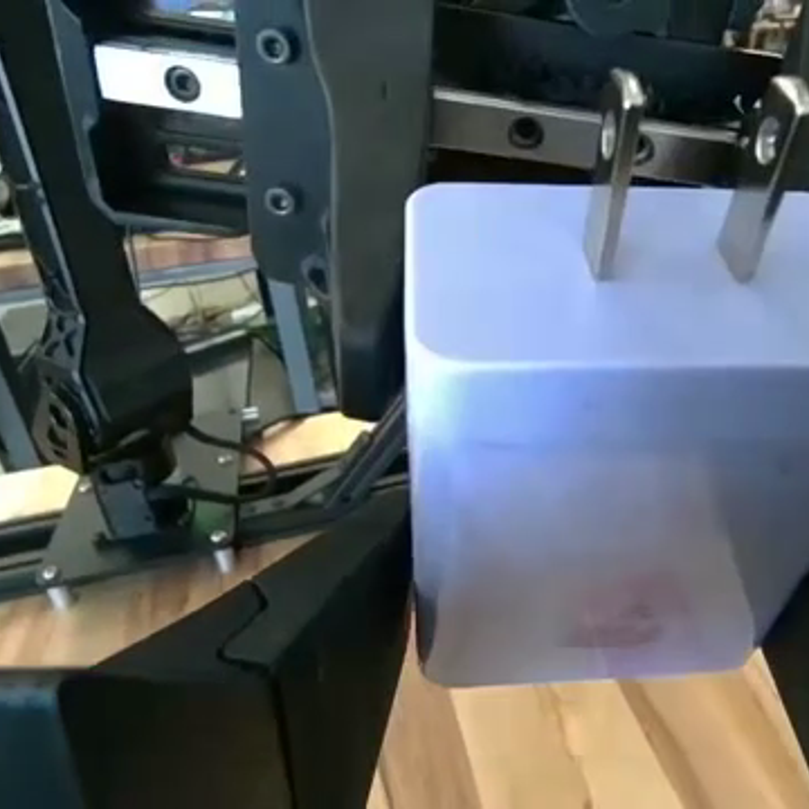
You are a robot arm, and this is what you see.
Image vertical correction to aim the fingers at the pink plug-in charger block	Up
